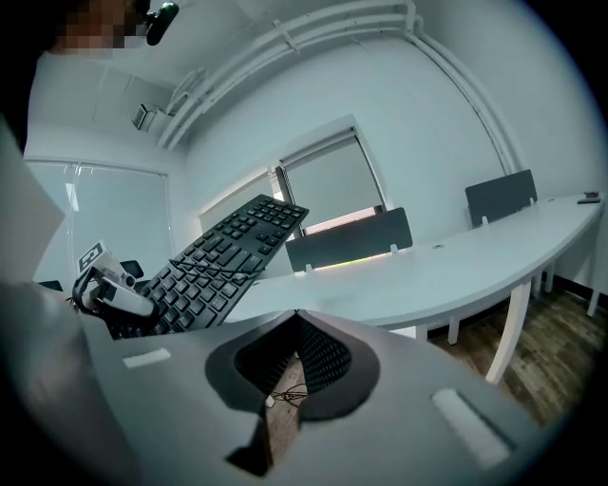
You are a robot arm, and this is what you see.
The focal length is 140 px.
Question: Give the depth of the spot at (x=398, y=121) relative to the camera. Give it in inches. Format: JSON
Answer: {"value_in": 28.1}

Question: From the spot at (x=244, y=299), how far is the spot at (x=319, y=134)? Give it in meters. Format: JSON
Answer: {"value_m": 1.294}

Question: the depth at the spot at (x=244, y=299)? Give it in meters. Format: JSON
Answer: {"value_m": 0.725}

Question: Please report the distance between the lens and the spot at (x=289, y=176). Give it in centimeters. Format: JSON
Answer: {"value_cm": 124.7}

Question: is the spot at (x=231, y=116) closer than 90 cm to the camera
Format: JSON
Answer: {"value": false}

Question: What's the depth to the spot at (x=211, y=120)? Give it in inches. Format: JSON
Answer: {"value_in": 55.6}

